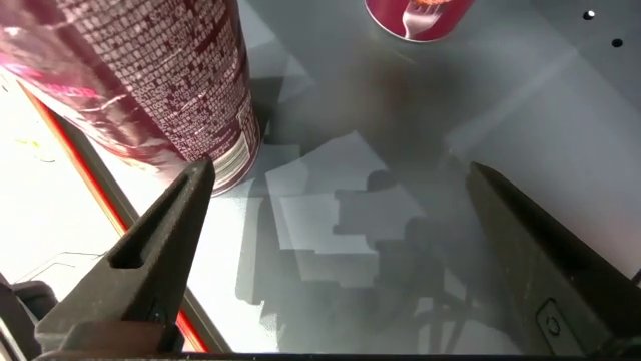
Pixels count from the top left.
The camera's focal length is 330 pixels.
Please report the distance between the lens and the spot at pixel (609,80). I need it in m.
The camera is 0.218 m from the spot at pixel (609,80).

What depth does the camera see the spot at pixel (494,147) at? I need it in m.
0.195 m, roughly.

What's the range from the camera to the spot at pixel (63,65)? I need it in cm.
About 6.4 cm.

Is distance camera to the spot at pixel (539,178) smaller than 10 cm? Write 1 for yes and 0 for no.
0

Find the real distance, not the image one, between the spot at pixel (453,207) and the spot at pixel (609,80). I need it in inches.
Around 5.9 in, point to point.

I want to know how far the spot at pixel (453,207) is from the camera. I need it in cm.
The depth is 18.1 cm.

